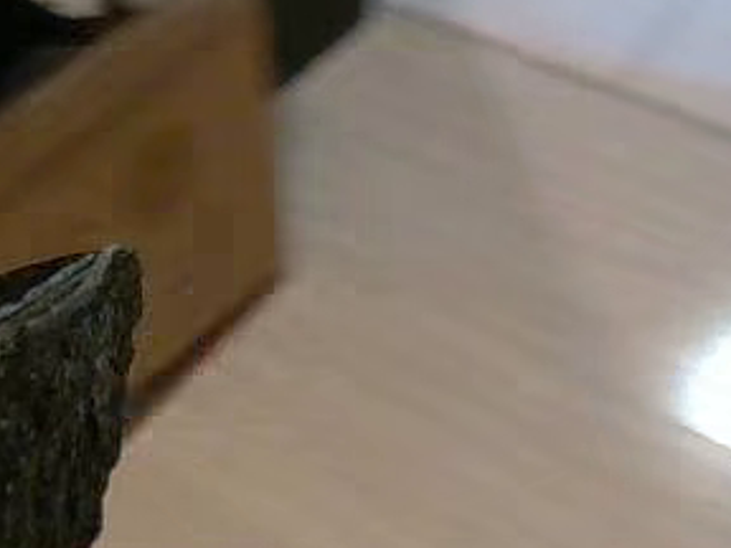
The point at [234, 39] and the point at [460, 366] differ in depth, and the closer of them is the point at [234, 39].
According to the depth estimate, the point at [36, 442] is 8.2 cm from the camera.
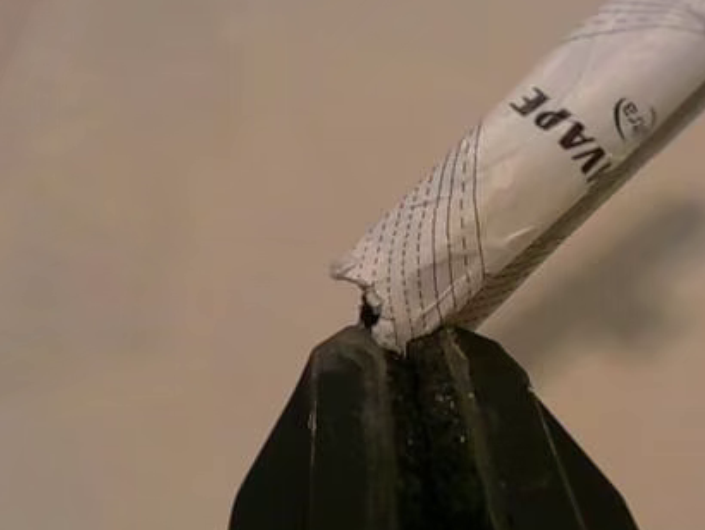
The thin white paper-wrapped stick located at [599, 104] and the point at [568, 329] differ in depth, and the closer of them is the thin white paper-wrapped stick located at [599, 104].
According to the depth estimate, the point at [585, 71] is 9.3 cm from the camera.
